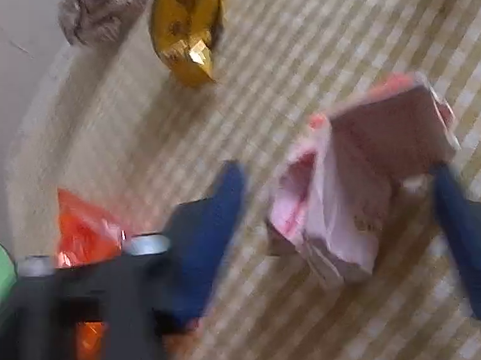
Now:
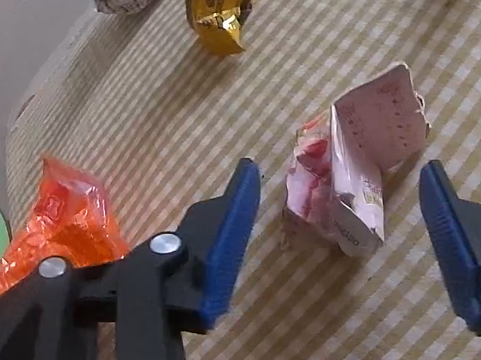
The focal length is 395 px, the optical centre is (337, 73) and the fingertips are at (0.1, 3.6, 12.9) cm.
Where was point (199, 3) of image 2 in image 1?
[162, 33]
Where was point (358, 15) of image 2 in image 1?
[340, 30]
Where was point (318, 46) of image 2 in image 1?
[297, 72]
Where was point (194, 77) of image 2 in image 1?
[171, 111]
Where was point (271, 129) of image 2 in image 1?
[253, 173]
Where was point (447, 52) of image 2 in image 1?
[446, 72]
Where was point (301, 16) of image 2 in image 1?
[278, 35]
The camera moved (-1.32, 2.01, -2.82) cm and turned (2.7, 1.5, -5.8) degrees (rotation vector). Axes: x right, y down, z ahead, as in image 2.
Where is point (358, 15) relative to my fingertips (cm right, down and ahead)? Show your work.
Same point in image 1: (340, 30)
Lens distortion: small
With the camera's turn undone = (340, 30) rotated by (-2.7, -1.5, 5.8) degrees = (333, 49)
Disparity in y = 49 − 15 = 34 px
Pixels from centre = 49 − 73 = -24 px
Depth = (focal length × move down − pixels from centre × move ahead) / disparity = (395 × 2.01 − (-24) × (-2.82)) / 34 = (793.95 − 67.68) / 34 = 726.27 / 34 = 21.4 cm
Right of the camera = (x − centre x) × depth / focal length = (358 − 337) × 21.4 / 395 = 1.1 cm
Down from the camera = (y − centre y) × depth / focal length = (15 − 73) × 21.4 / 395 = -3.1 cm
Offset = (right, down, depth) − fingertips = (1.1, -3.1, 21.4) − (0.1, 3.6, 12.9) = (1.0, -6.7, 8.5) cm
Would the fingertips close on that exact spot? no
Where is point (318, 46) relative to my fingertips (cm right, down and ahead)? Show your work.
Same point in image 1: (297, 72)
Lens distortion: small
With the camera's turn undone = (297, 72) rotated by (-2.7, -1.5, 5.8) degrees = (286, 86)
Disparity in y = 86 − 46 = 40 px
Pixels from centre = 86 − 73 = 13 px
Depth = (focal length × move down − pixels from centre × move ahead) / disparity = (395 × 2.01 − 13 × (-2.82)) / 40 = (793.95 − (-36.66)) / 40 = 830.61 / 40 = 20.8 cm
Right of the camera = (x − centre x) × depth / focal length = (318 − 337) × 20.8 / 395 = -1.0 cm
Down from the camera = (y − centre y) × depth / focal length = (46 − 73) × 20.8 / 395 = -1.4 cm
Offset = (right, down, depth) − fingertips = (-1.0, -1.4, 20.8) − (0.1, 3.6, 12.9) = (-1.1, -5.0, 7.9) cm
Would the fingertips close on that exact spot? no
